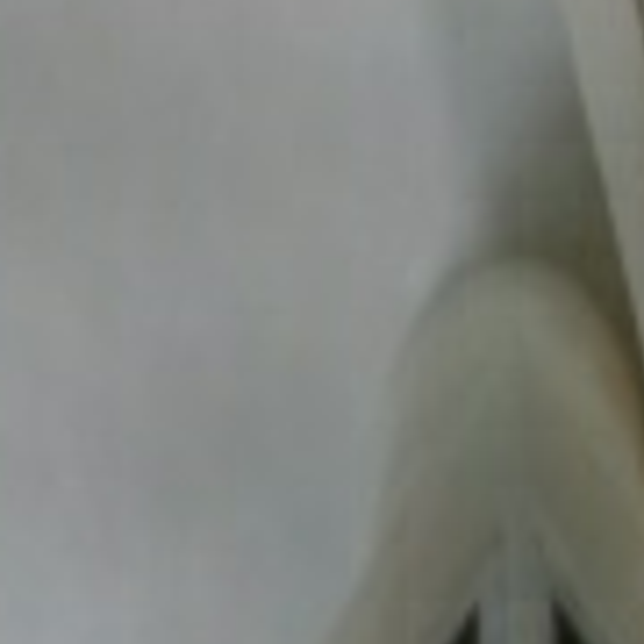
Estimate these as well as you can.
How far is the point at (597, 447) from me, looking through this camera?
around 0.111 meters
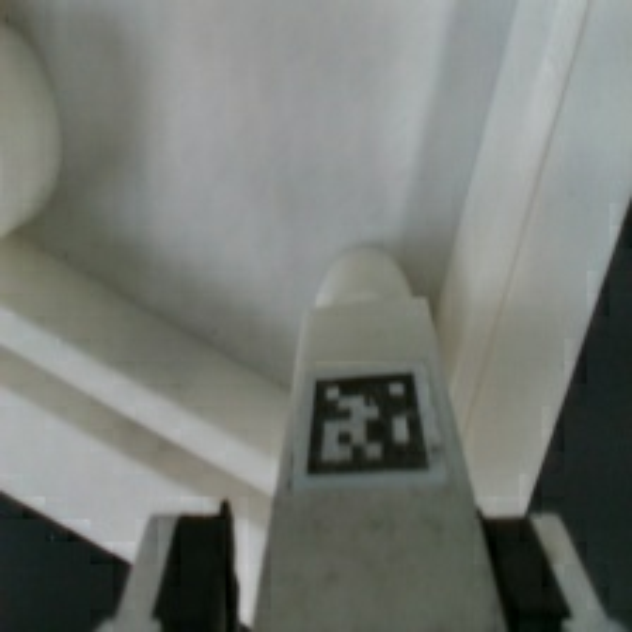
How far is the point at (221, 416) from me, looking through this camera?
around 0.128 meters
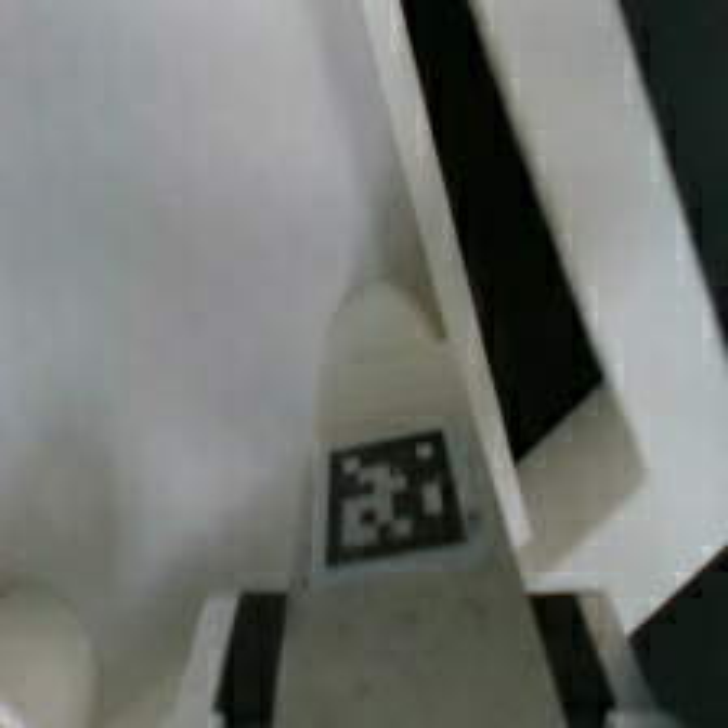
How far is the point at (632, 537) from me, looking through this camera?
around 0.120 meters
